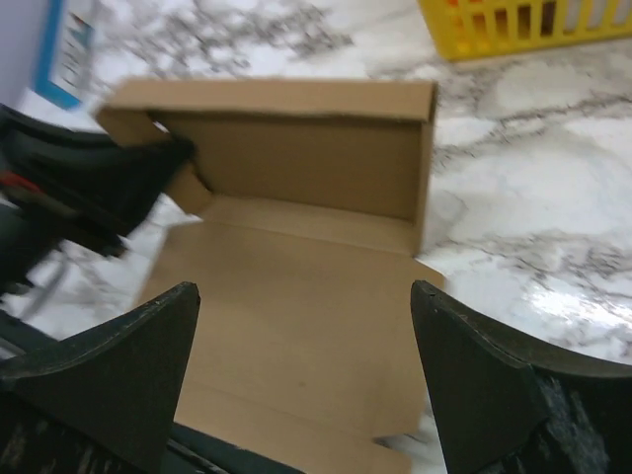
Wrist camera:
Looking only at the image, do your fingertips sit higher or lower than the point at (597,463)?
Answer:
The fingertips are higher in the image.
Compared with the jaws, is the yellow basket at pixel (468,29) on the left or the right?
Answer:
Right, judging by the image.
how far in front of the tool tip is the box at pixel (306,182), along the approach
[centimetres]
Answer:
15.3 cm or so.
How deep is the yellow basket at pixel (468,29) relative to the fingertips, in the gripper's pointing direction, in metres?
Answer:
About 0.215 m, forward only.
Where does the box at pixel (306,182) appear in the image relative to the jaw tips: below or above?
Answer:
In the image, the box at pixel (306,182) is above the jaw tips.
